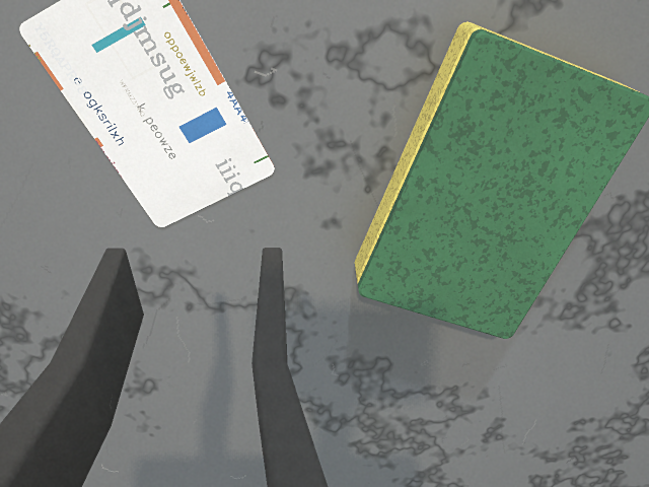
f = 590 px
The fingertips would draw even with the card after a forward move of 10.2 cm.
From the hand's current position, the sponge is to the right.
In the pointing direction, the distance still to close between the jaws and the sponge is 7.5 cm.
Looking at the spot at (502, 329) and the spot at (110, 1), the one closer to the robot's fingers is the spot at (110, 1).
Lining my fingers up with the card takes a sideways move of 3.4 cm left.
